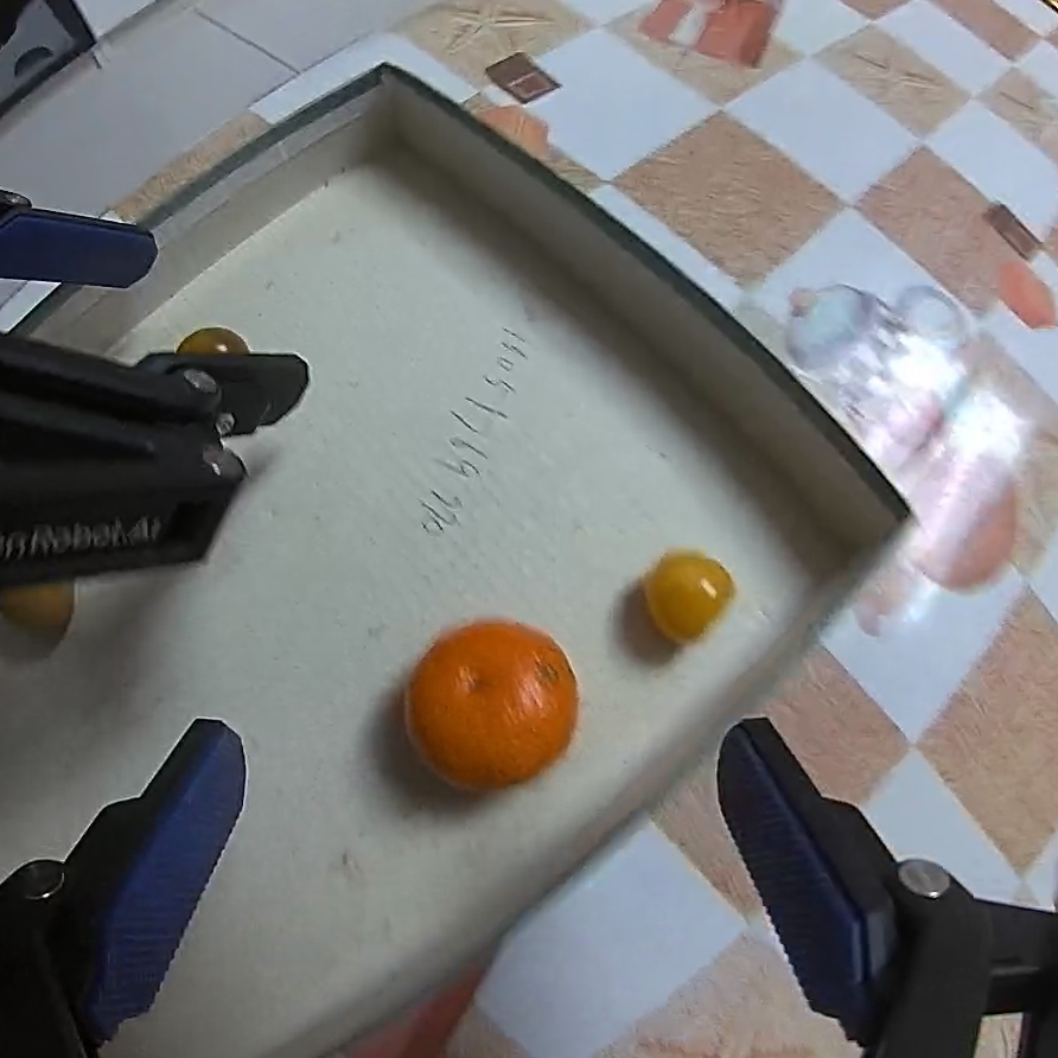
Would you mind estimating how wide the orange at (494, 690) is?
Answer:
Just about 4 cm.
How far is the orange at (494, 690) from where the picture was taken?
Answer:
It's roughly 16 cm from the lens.
